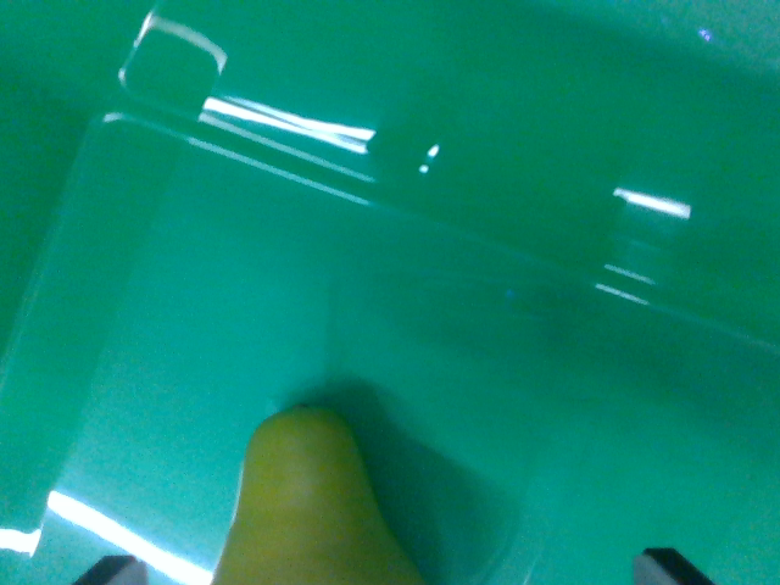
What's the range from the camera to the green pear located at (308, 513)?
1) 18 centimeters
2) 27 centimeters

1

